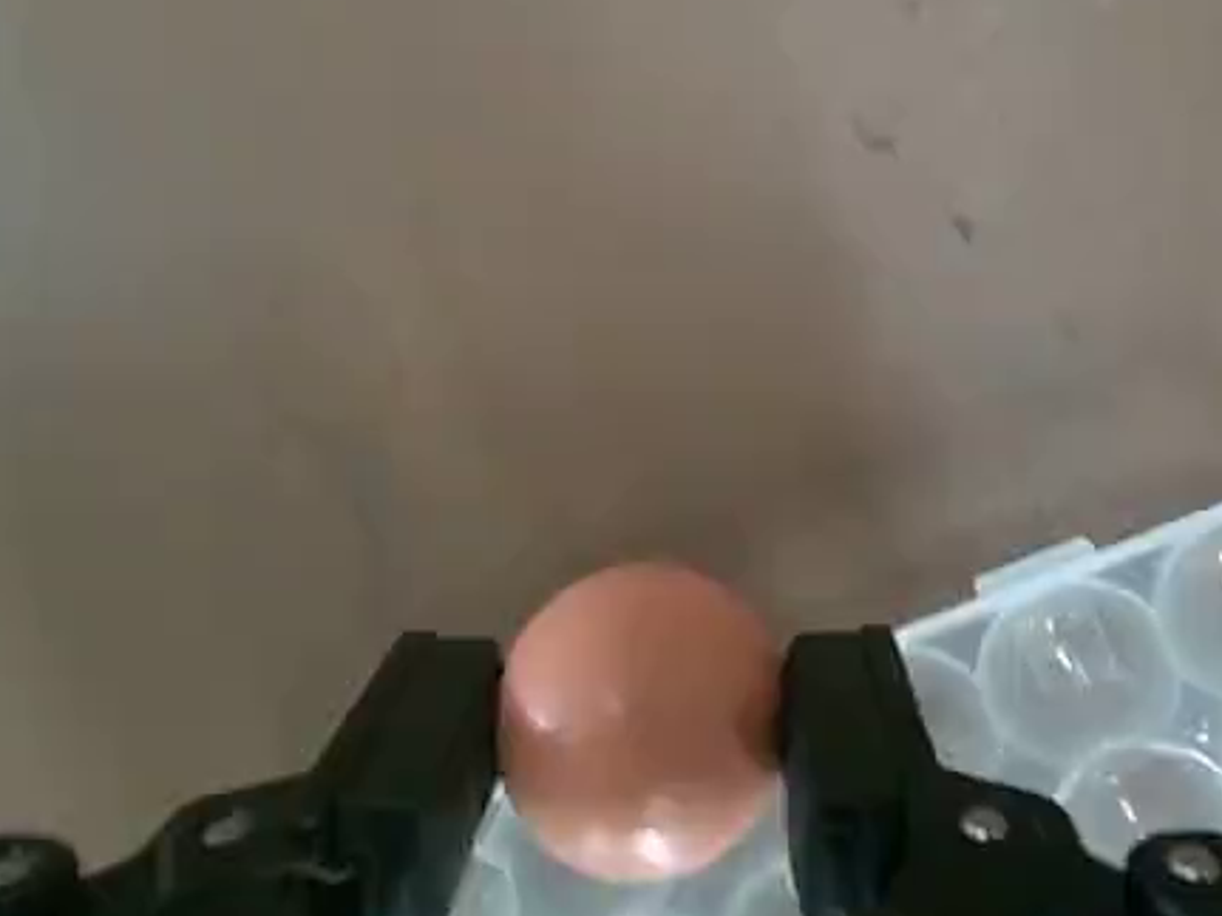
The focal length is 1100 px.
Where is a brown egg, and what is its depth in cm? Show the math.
Location: (642, 673)
Edges: (640, 565), (640, 880)
Span in pixels = 880 - 565 = 315 px
Actual span: about 3.6 cm
Depth = focal length * actual span / span in pixels = 1100 * 3.6 / 315 = 12.6 cm
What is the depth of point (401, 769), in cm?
10.5
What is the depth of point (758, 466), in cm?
31.0
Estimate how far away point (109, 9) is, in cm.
31.9
